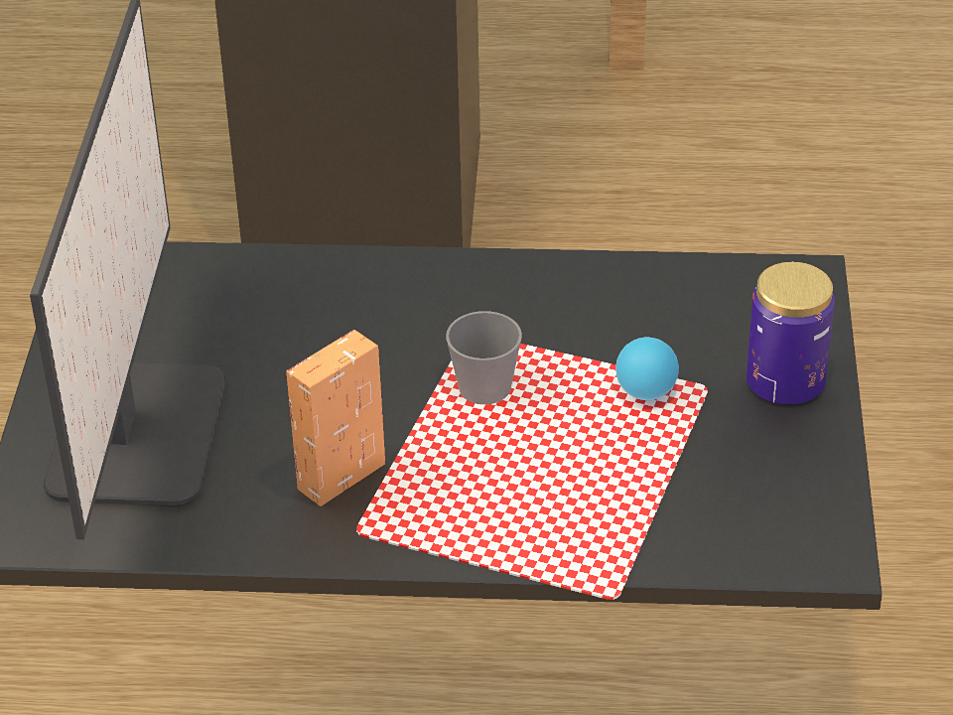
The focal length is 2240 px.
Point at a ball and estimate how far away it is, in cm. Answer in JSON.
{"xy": [646, 368], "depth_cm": 243.8}
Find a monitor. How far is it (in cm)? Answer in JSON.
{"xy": [109, 313], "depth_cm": 229.0}
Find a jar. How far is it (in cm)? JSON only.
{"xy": [790, 333], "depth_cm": 240.5}
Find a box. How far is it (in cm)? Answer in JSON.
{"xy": [337, 417], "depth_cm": 231.6}
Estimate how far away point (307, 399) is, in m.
2.277
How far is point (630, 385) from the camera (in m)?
2.451
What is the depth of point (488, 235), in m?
4.102
